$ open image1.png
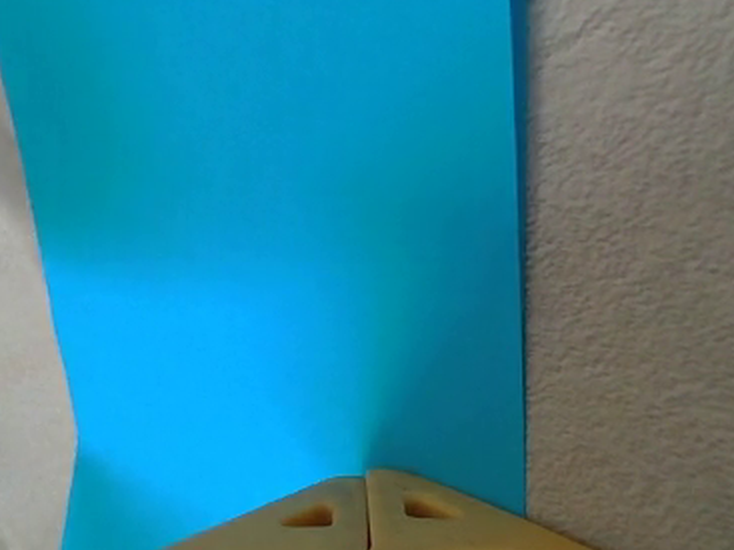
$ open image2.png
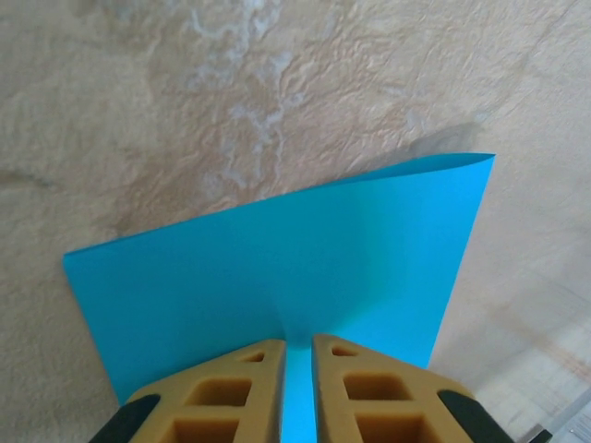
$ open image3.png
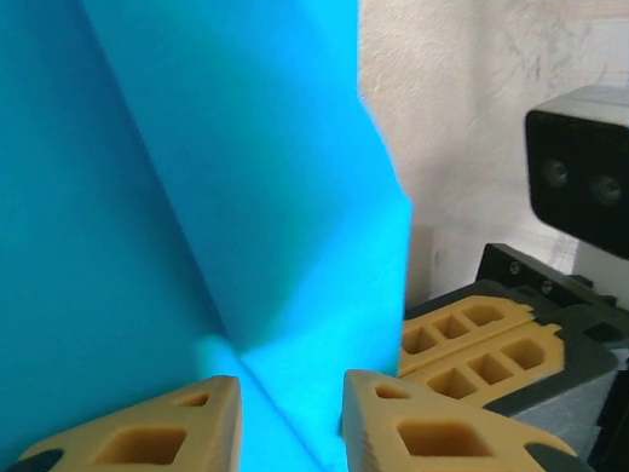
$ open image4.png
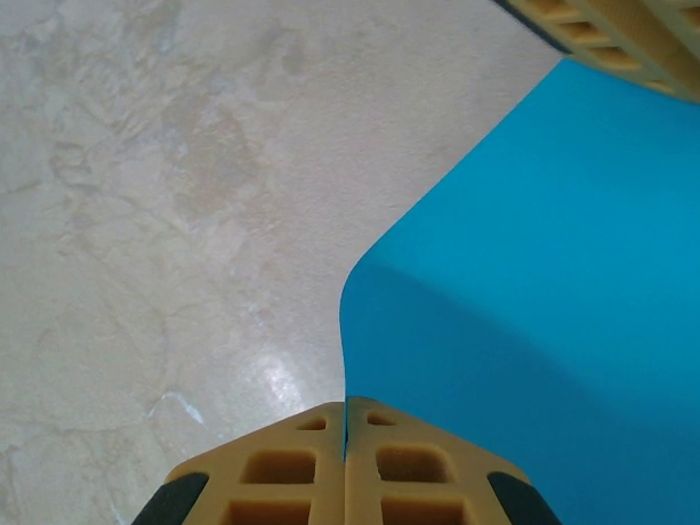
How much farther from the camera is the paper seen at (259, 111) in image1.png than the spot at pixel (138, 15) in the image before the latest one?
2.1 centimetres
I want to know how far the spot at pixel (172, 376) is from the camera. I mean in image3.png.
around 8.3 centimetres
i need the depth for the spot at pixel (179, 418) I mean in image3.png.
around 7.3 centimetres
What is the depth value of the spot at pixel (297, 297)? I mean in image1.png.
around 9.0 centimetres
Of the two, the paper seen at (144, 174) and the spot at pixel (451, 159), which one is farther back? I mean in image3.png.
the spot at pixel (451, 159)
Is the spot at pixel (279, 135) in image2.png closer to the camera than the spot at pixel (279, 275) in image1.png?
yes
